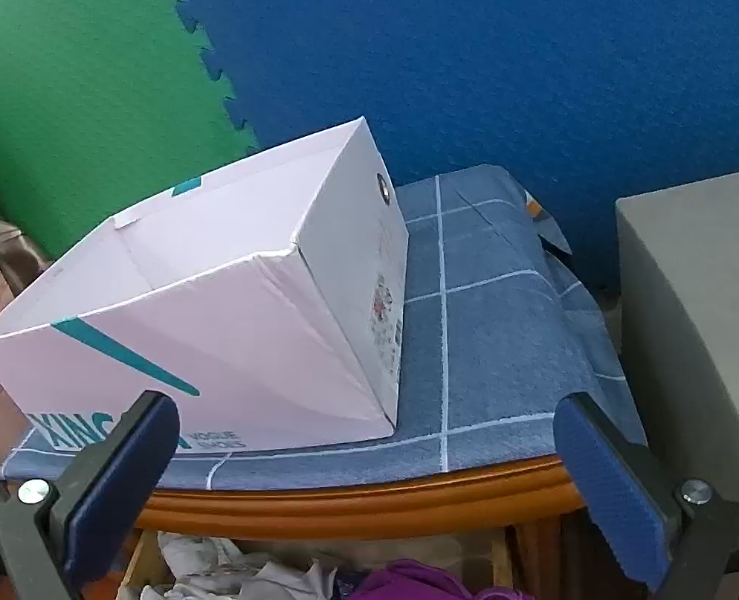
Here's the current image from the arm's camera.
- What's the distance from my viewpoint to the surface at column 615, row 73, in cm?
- 42 cm
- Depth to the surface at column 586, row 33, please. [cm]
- 40 cm
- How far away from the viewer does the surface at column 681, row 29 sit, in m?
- 0.37 m
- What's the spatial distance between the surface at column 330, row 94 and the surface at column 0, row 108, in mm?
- 634 mm
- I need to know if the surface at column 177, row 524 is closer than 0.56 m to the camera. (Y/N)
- Y
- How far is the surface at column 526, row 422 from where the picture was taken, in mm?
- 198 mm
